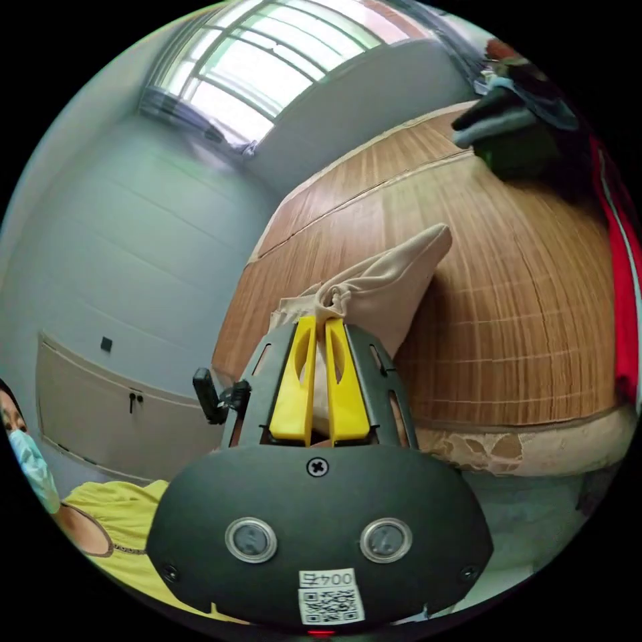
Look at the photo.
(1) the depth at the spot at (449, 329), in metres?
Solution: 0.292 m
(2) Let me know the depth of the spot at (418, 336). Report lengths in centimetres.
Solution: 32.8 cm
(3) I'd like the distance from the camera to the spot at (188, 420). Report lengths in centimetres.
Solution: 129.0 cm
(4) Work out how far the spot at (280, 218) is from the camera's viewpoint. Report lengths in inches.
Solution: 49.4 in
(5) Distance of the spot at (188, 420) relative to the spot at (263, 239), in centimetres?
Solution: 167.0 cm
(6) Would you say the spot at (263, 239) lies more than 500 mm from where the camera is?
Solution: yes
